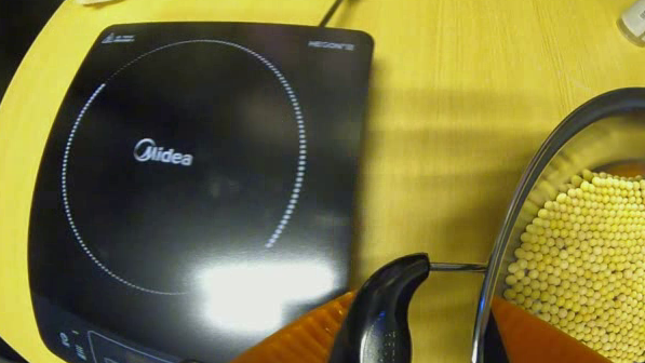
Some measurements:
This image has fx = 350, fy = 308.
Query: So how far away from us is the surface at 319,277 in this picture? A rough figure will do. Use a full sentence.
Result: In this image, the depth of the surface at 319,277 is roughly 19 centimeters.
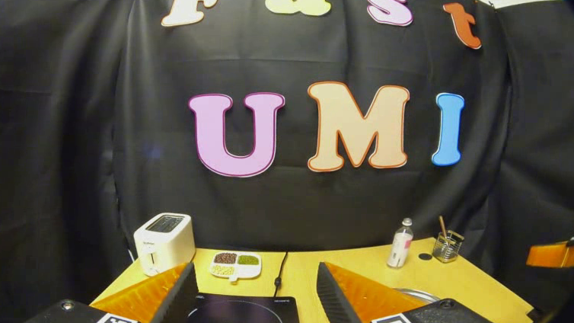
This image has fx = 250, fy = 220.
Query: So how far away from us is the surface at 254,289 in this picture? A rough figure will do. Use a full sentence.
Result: In this image, the depth of the surface at 254,289 is roughly 56 centimeters.
